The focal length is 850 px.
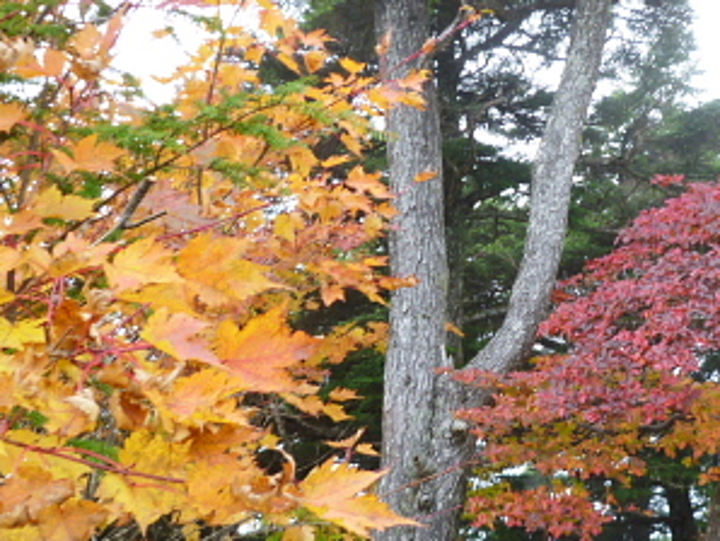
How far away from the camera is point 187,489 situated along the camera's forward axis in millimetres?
973

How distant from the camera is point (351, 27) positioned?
8.05 m

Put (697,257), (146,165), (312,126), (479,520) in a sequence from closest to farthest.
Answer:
(146,165), (312,126), (697,257), (479,520)

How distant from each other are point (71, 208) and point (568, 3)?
25.3 ft

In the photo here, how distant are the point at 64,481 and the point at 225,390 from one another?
0.20m

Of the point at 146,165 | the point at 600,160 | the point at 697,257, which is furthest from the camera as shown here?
the point at 600,160

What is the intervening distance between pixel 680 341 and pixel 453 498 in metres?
2.15

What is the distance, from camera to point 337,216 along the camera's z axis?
3.32 m

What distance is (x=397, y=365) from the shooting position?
6057 mm

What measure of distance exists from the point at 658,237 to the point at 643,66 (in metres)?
5.33

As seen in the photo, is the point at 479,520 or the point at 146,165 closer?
the point at 146,165

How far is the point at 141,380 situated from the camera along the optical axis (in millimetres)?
957

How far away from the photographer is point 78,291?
1559 mm

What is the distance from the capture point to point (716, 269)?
451 cm

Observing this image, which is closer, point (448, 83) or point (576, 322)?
point (576, 322)

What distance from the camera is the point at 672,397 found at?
4.52m

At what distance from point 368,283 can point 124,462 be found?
2268mm

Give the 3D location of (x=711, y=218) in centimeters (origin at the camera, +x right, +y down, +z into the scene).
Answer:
(211, -32, 486)

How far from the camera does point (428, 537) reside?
573 centimetres

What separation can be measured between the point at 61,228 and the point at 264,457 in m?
5.07

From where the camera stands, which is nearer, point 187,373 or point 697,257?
point 187,373

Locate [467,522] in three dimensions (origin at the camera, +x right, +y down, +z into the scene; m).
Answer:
(0.93, 2.16, 7.14)

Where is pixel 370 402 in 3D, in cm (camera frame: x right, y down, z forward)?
(13, 121, 784)
